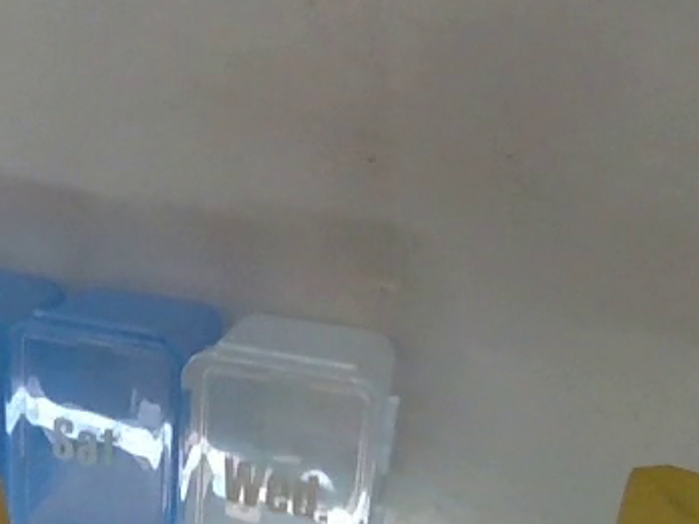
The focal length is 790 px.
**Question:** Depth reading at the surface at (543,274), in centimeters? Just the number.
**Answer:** 12.1

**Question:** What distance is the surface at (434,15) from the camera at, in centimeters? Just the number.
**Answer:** 11.5

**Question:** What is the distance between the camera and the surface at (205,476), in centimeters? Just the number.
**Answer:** 11.9

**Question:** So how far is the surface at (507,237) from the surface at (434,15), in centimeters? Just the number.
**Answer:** 3.5

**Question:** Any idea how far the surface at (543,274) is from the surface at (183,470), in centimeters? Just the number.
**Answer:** 6.2

